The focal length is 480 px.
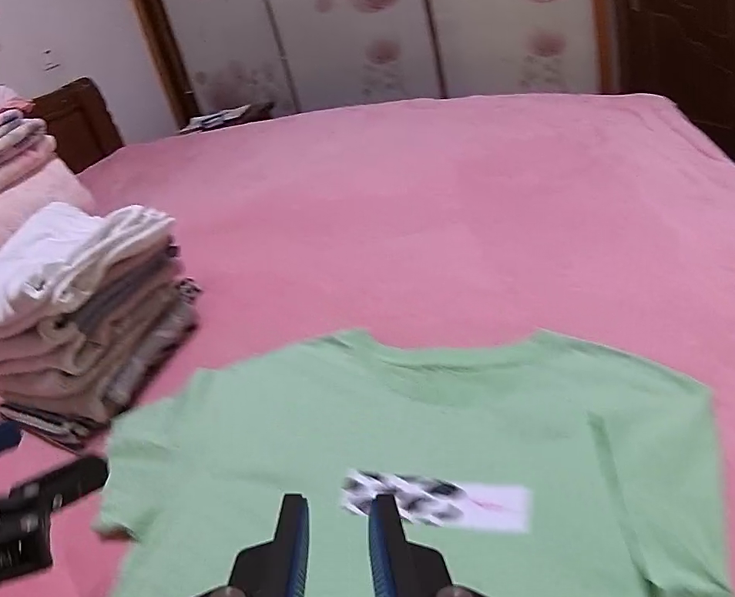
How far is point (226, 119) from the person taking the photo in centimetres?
196.5

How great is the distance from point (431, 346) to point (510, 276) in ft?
0.480

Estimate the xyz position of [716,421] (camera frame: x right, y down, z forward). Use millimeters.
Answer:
(293, 86, 302)

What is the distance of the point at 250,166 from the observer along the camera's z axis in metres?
1.140

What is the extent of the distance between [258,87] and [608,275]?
2.204m

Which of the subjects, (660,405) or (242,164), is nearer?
(660,405)

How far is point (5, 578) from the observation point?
0.335ft

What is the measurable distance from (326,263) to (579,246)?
0.334 m

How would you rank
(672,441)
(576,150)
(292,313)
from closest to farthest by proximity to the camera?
(672,441) < (292,313) < (576,150)

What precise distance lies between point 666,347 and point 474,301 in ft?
0.688

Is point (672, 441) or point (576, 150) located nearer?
point (672, 441)

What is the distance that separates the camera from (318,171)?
98.4cm

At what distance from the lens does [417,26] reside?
1.851 meters

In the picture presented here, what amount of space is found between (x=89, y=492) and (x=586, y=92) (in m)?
2.223

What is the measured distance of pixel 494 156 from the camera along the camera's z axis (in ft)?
2.847

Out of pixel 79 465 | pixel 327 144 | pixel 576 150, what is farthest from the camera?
pixel 327 144

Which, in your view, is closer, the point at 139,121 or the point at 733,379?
the point at 733,379

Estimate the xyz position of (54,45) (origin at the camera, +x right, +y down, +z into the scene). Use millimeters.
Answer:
(-1351, -1236, 1554)

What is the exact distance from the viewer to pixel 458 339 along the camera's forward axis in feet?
1.490

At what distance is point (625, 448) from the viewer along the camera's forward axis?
312mm

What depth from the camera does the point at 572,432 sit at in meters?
0.339

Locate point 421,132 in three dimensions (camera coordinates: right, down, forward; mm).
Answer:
(130, -401, 1078)

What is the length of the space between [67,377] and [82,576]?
0.692 ft
